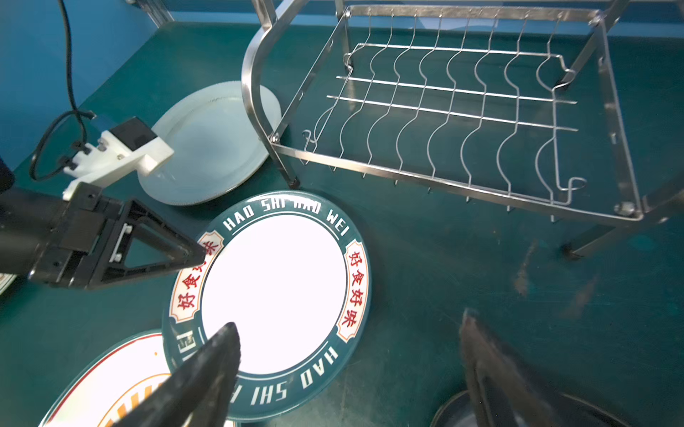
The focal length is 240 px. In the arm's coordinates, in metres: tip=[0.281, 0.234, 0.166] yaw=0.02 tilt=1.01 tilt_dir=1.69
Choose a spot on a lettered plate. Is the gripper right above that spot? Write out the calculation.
Lettered plate: at (281, 279)
Spot straight below the gripper: (366, 341)
Offset right in the image ≈ -0.087 m
Offset up in the image ≈ 0.054 m
Image right, in the arm's axes = (cos(yaw), sin(yaw)) = (cos(0.02), sin(0.02)) = (1.000, 0.020)
Image up, in the arm's axes = (-sin(yaw), cos(yaw)) = (-0.020, 1.000)
Move = offset right * image right + offset up * image up = -0.087 * (1.000, 0.020) + 0.054 * (-0.020, 1.000) = (-0.088, 0.052) m
Target = tip + move = (0.281, 0.234) + (-0.088, 0.052) = (0.193, 0.286) m
Length of the move = sqrt((-0.088)^2 + 0.052^2) = 0.102 m
Lined up (within 0.02 m)? 0.102 >= 0.02, so no
